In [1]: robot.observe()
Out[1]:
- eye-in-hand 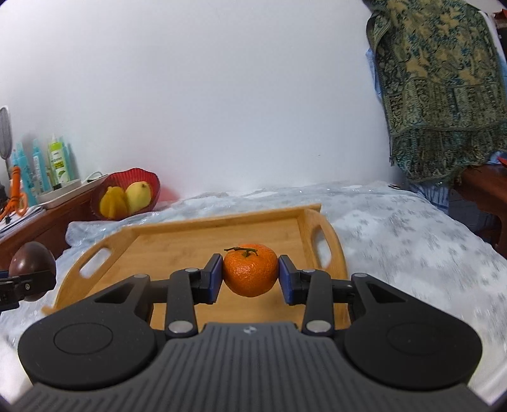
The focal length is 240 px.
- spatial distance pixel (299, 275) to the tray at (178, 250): 28.8 cm.
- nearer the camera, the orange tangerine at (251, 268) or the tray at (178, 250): The orange tangerine.
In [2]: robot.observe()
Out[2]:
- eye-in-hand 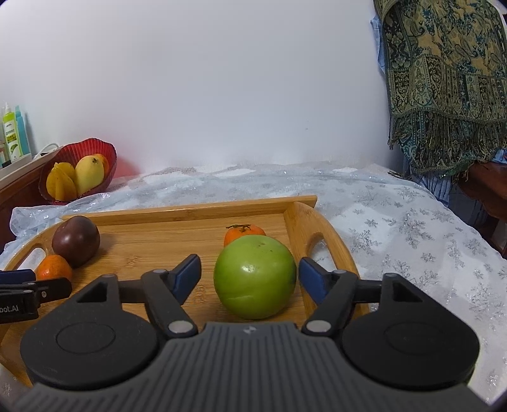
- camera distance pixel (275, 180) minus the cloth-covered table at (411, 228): 16.5 cm.
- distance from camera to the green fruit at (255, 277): 13.9 cm.
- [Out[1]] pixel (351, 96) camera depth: 60.9 cm.
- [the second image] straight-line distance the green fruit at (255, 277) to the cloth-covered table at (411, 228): 23.2 cm.
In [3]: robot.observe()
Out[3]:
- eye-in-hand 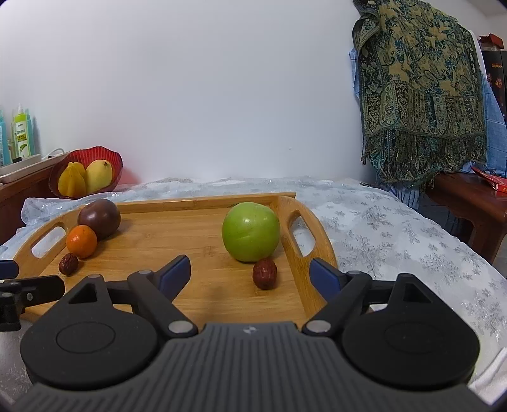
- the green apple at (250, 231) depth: 21.5 cm.
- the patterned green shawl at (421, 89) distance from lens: 51.6 cm.
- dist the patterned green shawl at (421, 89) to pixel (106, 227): 84.1 cm.
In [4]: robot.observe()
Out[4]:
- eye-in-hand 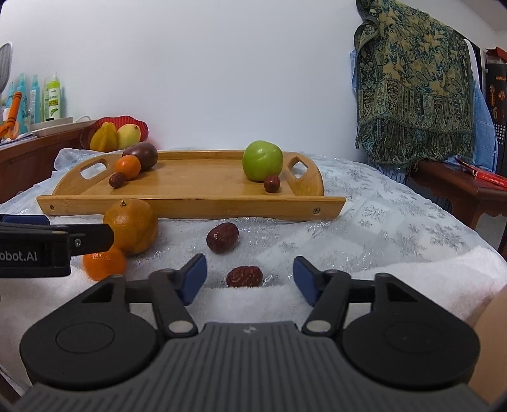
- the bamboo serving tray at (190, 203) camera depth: 22.9 cm.
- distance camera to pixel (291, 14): 61.3 cm.
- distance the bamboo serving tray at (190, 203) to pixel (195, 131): 60.4 cm.
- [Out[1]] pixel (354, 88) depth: 59.8 cm.
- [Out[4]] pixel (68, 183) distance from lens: 26.6 cm.
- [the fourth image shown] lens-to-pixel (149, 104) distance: 71.9 cm.
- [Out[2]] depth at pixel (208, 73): 50.5 cm.
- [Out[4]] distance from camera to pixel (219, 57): 67.3 cm.
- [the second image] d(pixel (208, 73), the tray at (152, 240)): 43.7 cm.
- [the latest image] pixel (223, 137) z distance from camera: 77.7 cm.
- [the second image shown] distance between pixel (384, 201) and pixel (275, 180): 19.0 cm.
